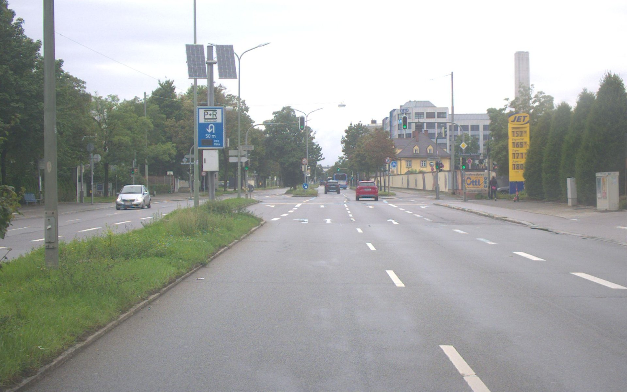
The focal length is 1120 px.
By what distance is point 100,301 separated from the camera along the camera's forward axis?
463 inches

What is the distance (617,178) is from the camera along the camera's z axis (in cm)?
4710

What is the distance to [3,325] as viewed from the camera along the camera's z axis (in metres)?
8.53

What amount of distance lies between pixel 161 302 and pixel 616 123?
4221cm

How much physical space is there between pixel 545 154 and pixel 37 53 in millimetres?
31249

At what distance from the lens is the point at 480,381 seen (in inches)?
340

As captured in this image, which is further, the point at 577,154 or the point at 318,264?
the point at 577,154

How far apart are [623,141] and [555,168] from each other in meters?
11.1

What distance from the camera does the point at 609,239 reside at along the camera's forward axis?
3206 centimetres

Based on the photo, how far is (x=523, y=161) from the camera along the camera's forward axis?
7719 centimetres

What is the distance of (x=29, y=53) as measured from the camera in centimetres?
6697

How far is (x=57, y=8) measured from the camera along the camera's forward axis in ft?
48.6

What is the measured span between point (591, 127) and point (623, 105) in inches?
209

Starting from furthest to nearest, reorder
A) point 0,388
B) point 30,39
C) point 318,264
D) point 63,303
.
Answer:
point 30,39
point 318,264
point 63,303
point 0,388

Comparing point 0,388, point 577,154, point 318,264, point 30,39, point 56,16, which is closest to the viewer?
point 0,388

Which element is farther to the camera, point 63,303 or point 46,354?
point 63,303

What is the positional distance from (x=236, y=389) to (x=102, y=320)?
117 inches

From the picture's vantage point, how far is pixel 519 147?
7725cm

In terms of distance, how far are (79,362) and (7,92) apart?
191 ft

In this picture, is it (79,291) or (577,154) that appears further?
(577,154)

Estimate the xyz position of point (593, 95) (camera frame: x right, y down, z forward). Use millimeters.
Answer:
(14745, -5014, 58443)

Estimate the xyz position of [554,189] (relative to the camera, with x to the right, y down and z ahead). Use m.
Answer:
(13.77, -0.13, 63.34)

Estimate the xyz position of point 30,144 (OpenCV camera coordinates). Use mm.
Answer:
(-16955, -2868, 67441)
